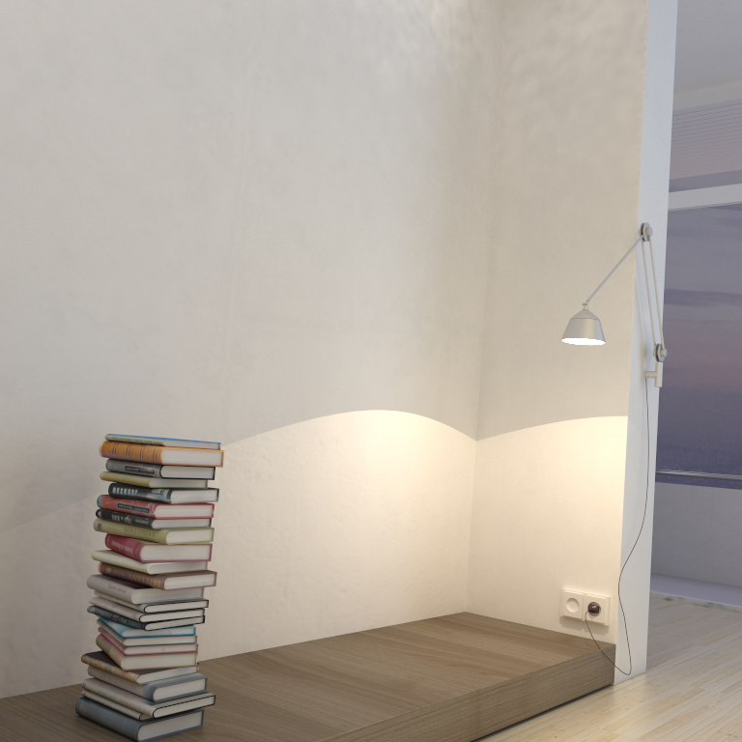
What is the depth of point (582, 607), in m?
3.535
